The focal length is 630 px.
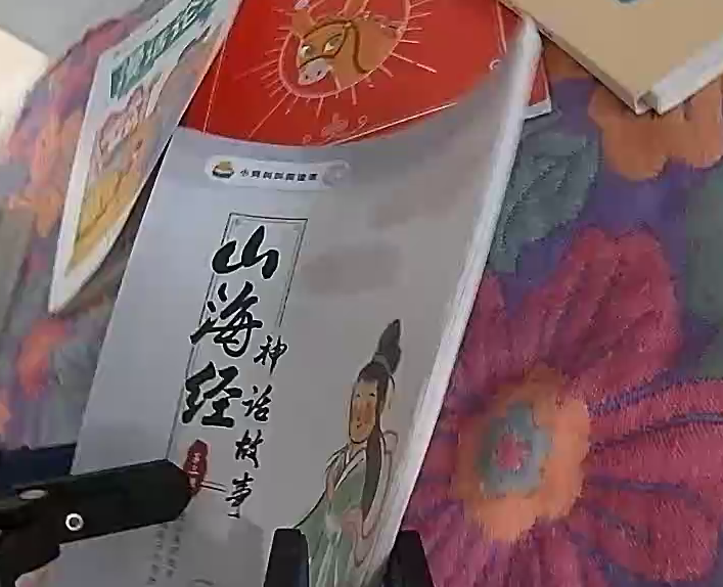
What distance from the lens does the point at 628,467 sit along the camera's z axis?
0.448ft

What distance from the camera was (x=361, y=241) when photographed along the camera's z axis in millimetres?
199

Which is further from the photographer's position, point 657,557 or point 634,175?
point 634,175

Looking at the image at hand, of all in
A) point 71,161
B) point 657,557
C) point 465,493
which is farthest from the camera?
point 71,161

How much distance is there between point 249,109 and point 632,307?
192 millimetres

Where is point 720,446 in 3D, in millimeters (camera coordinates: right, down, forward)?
(83, 32, 125)

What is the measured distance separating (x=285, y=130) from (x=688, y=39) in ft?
0.53

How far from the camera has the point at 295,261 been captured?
0.692 ft

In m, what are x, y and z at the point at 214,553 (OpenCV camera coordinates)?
(-0.045, 0.079, 0.177)

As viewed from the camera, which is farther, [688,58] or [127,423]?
[127,423]

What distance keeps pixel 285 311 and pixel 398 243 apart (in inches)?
1.75

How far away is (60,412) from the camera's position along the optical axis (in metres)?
0.29

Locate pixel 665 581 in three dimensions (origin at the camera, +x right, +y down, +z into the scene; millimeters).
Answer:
(71, 63, 121)

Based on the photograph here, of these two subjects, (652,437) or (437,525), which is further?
(437,525)

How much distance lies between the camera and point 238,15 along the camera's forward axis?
0.31 m

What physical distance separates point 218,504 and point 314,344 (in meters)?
0.06

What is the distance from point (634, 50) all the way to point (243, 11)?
0.711 feet

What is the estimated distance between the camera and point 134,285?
22.0 cm

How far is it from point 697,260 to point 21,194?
1.557ft

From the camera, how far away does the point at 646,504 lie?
0.13m

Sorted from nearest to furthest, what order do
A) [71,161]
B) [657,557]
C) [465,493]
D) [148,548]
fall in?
[657,557], [465,493], [148,548], [71,161]

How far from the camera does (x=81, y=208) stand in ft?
1.14

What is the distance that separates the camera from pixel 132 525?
0.17 metres
